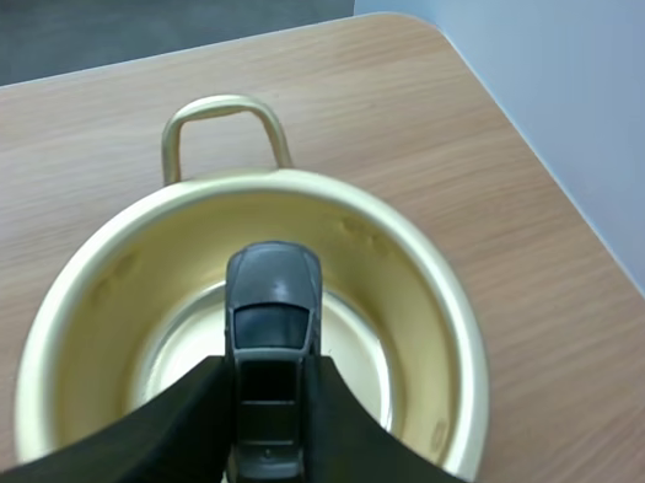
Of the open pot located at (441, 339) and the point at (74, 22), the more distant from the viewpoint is the point at (74, 22).
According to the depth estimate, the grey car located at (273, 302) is 11.8 cm from the camera.
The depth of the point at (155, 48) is 135.7 cm.
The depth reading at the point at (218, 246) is 22.2 cm.
